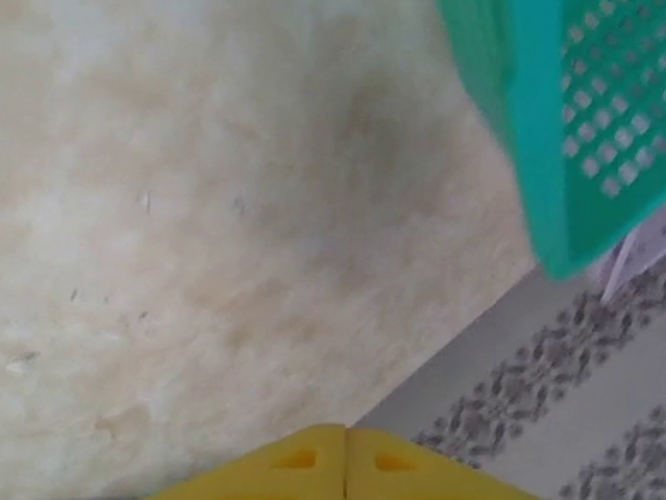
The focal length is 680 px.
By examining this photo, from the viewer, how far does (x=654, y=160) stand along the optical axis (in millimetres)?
314

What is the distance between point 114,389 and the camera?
0.358 meters

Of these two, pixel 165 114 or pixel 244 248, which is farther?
pixel 244 248

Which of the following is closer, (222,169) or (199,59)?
(199,59)

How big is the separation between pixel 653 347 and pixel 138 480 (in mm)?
526

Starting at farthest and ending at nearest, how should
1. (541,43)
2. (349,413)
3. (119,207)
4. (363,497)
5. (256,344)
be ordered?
1. (349,413)
2. (256,344)
3. (119,207)
4. (541,43)
5. (363,497)

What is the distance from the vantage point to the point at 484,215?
497 millimetres

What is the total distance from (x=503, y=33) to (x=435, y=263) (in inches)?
14.69

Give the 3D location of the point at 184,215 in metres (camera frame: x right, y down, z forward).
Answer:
(-0.063, -0.015, 0.287)

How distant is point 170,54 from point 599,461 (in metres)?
0.637

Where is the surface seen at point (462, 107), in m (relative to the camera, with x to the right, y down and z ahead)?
(0.070, -0.077, 0.361)

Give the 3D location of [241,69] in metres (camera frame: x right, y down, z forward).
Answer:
(-0.033, -0.066, 0.243)

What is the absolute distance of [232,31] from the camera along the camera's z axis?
228 millimetres

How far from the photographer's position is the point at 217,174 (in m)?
0.280

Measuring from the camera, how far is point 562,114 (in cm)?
17.2

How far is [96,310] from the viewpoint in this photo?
0.980 feet

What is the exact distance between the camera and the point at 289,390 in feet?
1.701

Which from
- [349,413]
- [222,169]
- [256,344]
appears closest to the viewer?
[222,169]

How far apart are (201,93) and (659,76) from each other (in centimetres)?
22.2

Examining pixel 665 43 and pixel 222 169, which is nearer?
pixel 222 169

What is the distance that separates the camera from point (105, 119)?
224 mm

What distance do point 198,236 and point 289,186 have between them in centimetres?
4.8

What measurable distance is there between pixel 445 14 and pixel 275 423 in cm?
37.5
